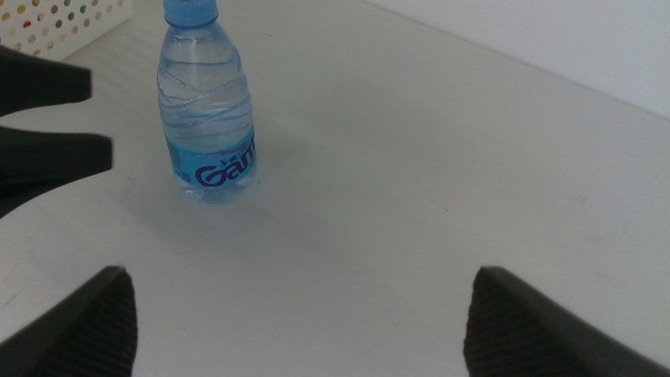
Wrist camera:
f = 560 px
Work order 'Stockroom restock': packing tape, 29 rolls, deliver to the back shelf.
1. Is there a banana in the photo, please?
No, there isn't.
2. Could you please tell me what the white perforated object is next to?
The plastic water bottle
3. How far forward, along the gripper's axis, is the bottle at (207,106) from the tips of the jaws? Reply in plain English.
The approach depth from the fingertips to the bottle at (207,106) is about 245 mm.
4. Operator check: the bottle at (207,106) left or right of TCP? Reply in plain English.
From the hand's current position, the bottle at (207,106) is to the left.
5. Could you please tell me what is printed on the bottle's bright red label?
The label is blue, not red.
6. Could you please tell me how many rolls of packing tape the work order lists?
The work order lists 29 rolls of packing tape.
